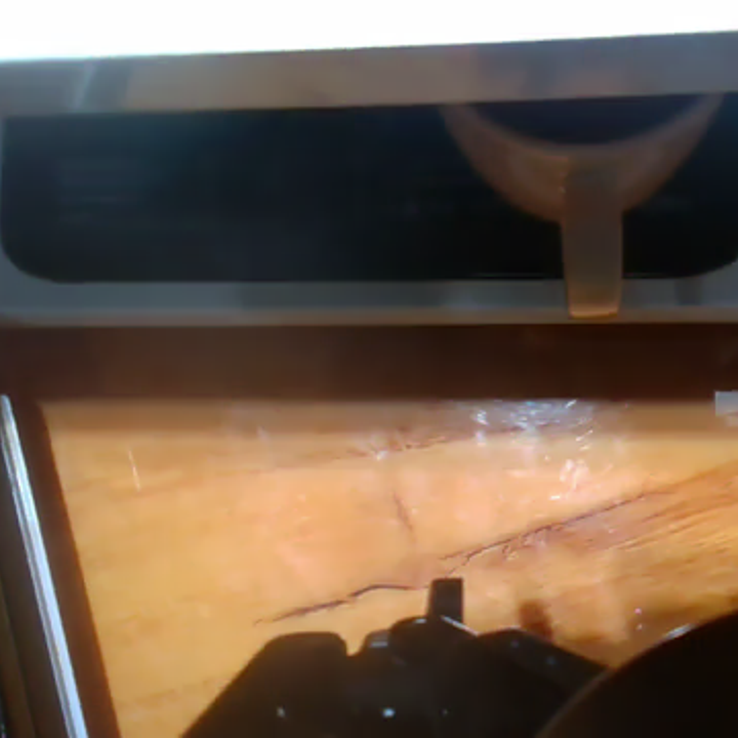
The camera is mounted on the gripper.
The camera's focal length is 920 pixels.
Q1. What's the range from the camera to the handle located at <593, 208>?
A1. Approximately 23.6 centimetres.

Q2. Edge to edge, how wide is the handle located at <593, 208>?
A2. Approximately 1.5 centimetres.

